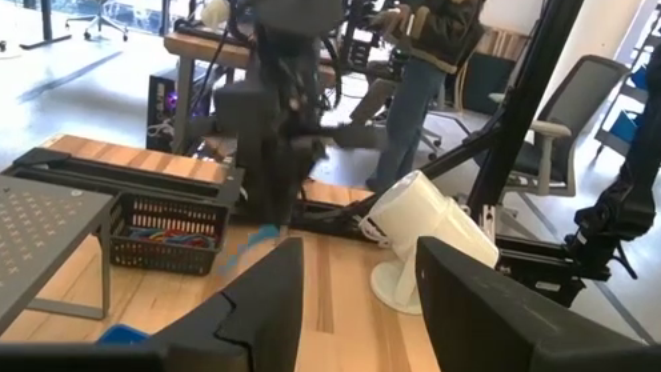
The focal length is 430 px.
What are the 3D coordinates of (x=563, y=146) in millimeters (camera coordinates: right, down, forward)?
(1190, -205, 2208)

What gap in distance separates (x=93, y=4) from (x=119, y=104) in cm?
164.5

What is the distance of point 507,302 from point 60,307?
20.55 inches

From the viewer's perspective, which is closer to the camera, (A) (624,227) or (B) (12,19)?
(A) (624,227)

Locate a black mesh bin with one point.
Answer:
[168, 234]

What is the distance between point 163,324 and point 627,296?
2.639 metres

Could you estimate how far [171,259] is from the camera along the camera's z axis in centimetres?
53.9

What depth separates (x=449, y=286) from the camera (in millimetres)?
85

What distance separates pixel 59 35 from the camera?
13.161ft

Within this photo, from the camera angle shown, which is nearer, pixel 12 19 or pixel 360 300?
pixel 360 300

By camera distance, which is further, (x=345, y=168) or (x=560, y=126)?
(x=345, y=168)

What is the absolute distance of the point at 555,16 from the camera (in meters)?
0.568

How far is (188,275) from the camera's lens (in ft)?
1.832

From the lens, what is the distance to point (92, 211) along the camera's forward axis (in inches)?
14.89

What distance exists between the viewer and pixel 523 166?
2.224 meters

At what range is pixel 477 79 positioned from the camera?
12.400ft

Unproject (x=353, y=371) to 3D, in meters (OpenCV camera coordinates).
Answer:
(0.026, 0.207, 0.484)

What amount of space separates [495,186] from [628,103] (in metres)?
4.112
